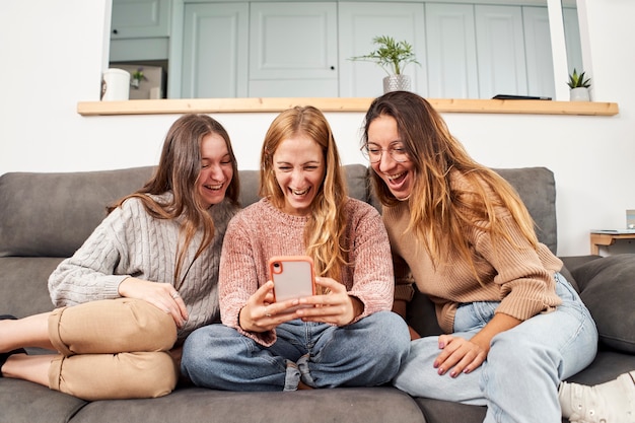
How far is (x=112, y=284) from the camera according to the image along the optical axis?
880 mm

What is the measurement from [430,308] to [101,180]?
104 centimetres

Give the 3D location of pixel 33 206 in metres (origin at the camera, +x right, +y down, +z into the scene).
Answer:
(-0.84, -0.02, 1.22)

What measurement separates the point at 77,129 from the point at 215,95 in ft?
5.02

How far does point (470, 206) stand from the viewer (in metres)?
0.91

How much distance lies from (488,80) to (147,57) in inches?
97.4

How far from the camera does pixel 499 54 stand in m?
3.14

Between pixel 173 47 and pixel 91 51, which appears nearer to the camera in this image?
pixel 91 51

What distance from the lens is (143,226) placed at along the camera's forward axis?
1000mm

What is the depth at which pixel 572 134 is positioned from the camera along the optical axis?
1.63 metres

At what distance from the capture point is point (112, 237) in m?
0.96

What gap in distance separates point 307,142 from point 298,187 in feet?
0.35

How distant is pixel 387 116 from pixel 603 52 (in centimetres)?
132

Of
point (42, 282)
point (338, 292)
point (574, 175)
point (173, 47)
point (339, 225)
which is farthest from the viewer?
point (173, 47)

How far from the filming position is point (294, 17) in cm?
308

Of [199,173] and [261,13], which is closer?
[199,173]

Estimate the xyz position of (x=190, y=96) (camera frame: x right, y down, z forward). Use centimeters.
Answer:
(-92, -83, 297)

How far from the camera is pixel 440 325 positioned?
993 mm

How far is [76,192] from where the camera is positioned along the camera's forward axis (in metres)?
1.23

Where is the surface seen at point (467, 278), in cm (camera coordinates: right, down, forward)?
(33, 15, 92)

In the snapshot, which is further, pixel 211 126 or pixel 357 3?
pixel 357 3

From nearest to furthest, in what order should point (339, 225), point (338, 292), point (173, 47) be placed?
point (338, 292) → point (339, 225) → point (173, 47)

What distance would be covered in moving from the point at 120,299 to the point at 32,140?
1.15 m
